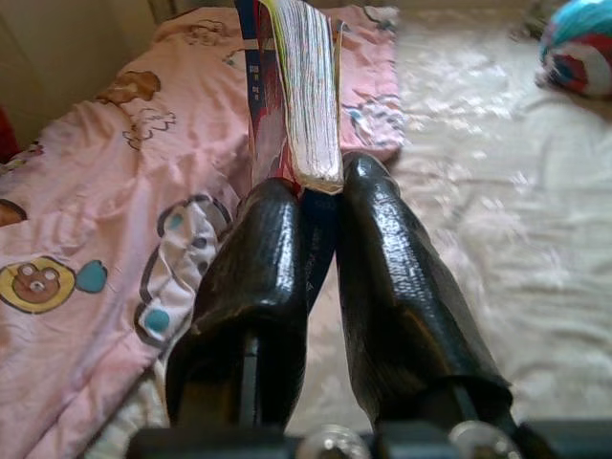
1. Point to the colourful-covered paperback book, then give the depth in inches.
(292, 86), 4 inches
